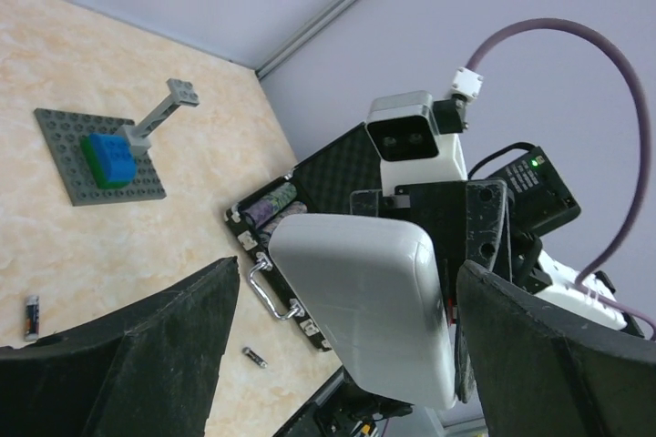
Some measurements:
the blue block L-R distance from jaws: 28 centimetres left
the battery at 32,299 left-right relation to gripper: left
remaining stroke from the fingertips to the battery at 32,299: 10 centimetres
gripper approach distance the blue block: 29 centimetres
